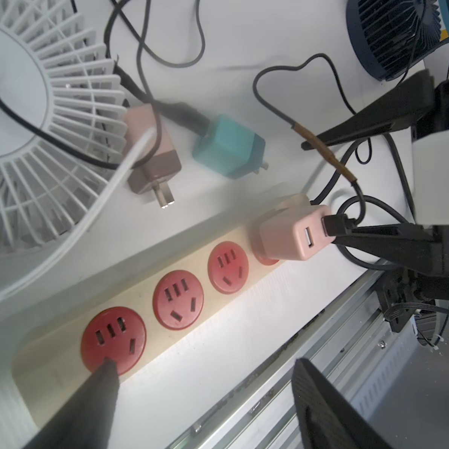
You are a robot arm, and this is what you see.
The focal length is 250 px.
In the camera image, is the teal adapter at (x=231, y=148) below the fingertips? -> No.
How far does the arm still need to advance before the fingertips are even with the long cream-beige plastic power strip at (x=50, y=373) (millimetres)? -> Still 24 millimetres.
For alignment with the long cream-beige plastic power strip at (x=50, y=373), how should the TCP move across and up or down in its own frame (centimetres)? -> You'd move 8.2 centimetres left and 3.8 centimetres down.
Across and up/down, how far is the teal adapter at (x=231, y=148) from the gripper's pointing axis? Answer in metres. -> Move the gripper 0.021 metres right and 0.049 metres up.
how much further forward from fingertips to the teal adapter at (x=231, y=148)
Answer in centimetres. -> The teal adapter at (x=231, y=148): 13.5 centimetres.
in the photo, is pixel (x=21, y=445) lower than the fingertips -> Yes.
